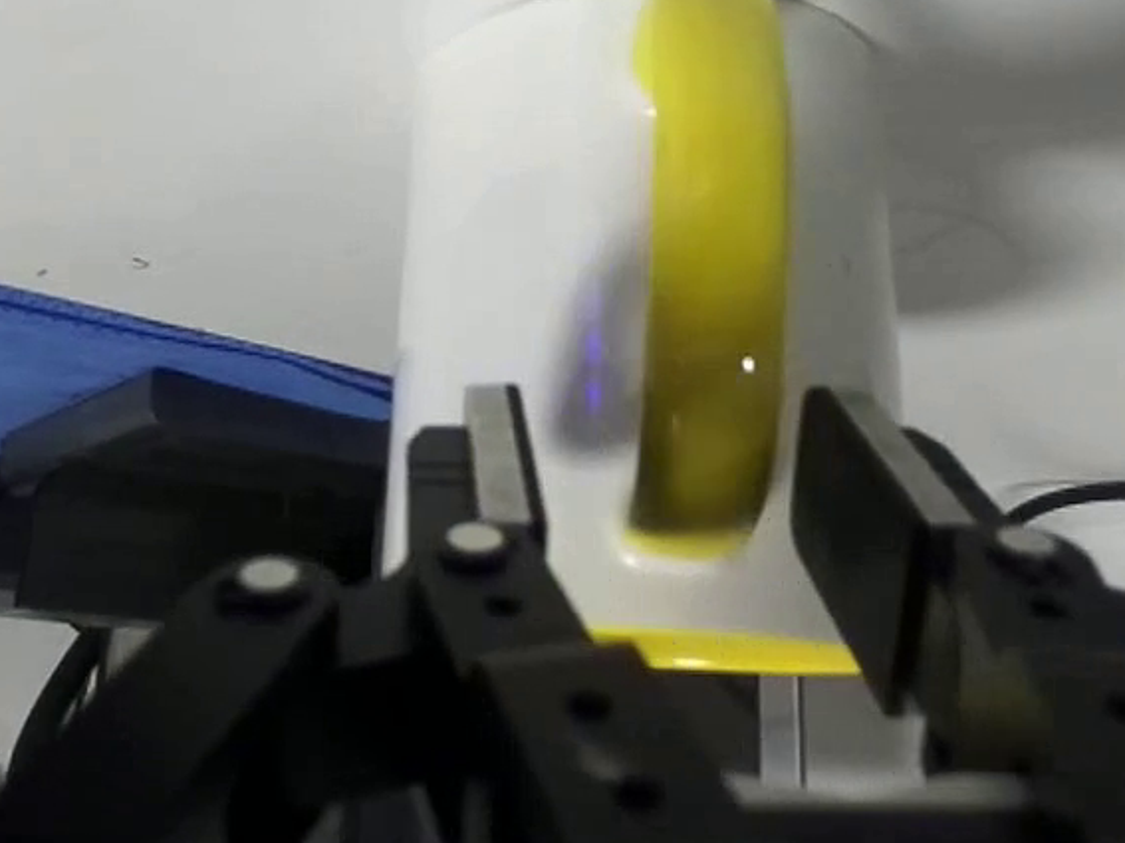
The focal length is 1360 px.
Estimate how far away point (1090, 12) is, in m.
0.206
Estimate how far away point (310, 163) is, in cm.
28.2
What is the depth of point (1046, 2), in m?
0.205
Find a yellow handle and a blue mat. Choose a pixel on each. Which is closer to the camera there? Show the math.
Yellow handle: pixel (711, 252), depth ≈ 16.4 cm
Blue mat: pixel (44, 352), depth ≈ 43.8 cm
Compare the depths: 16.4 < 43.8
Closer to the camera: yellow handle
